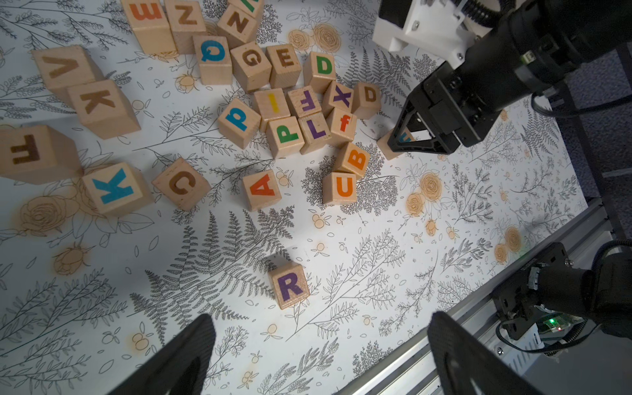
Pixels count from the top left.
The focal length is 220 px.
the cube seen at [181, 183] vert. offset from the gripper axis, wrist cam (centimetres) = up: 1.4
the plain-wood letter block seen at [104, 109] forward separation from fingertips along the gripper's pointing direction (centimetres) = 12.1
wrist frame vert delta from the gripper axis to the plain-wood letter block seen at [104, 109] (centimetres) = up: 6.7
the cube seen at [181, 183] approach depth from fingertips (centimetres) = 10.6
TCP lateral offset to the cube seen at [181, 183] (centimetres) = left: 11.4
